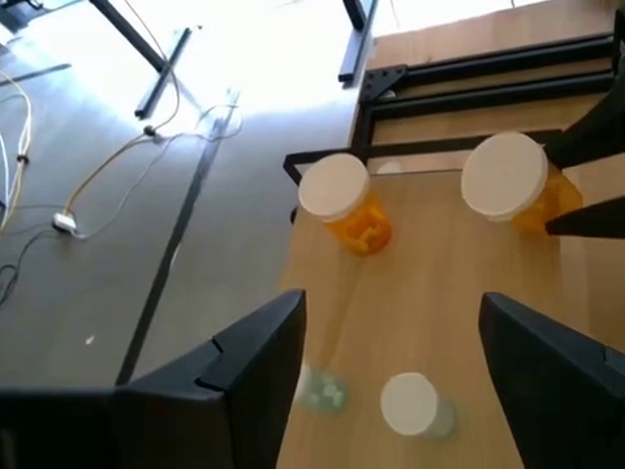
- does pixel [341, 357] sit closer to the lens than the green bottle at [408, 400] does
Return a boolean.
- False
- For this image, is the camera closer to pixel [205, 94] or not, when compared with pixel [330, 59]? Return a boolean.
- False
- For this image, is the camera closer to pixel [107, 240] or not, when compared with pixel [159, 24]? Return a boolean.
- True
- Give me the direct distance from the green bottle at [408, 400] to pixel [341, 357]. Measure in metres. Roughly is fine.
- About 0.1 meters
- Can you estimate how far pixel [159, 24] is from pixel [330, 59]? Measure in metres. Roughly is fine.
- About 1.6 meters
